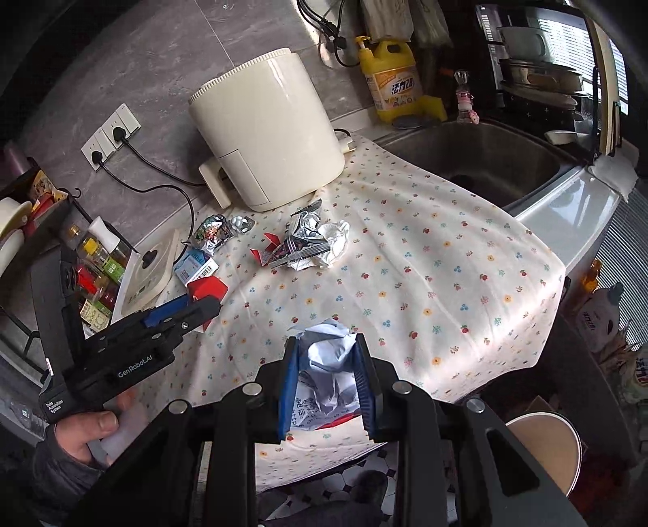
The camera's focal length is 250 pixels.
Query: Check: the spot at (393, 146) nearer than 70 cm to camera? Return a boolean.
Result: true
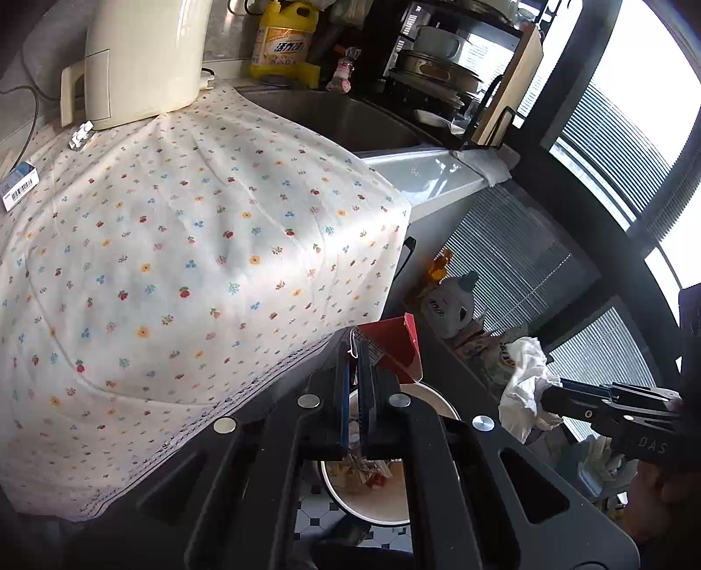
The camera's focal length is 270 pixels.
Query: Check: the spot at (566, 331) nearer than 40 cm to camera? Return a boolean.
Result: false
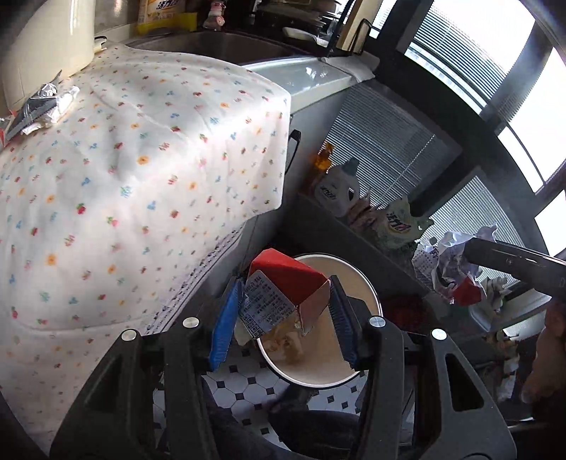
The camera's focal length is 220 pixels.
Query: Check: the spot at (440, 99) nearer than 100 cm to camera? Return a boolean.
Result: true
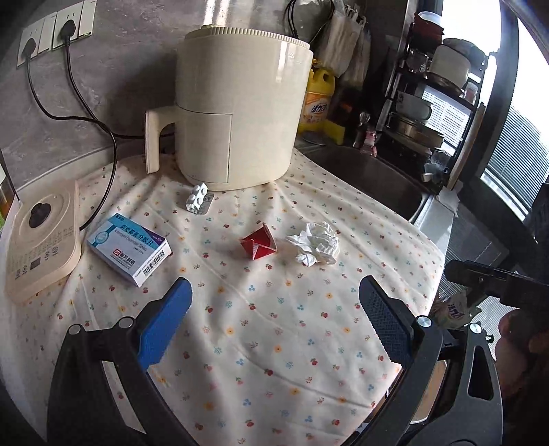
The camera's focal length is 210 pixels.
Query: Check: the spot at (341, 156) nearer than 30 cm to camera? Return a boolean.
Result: false
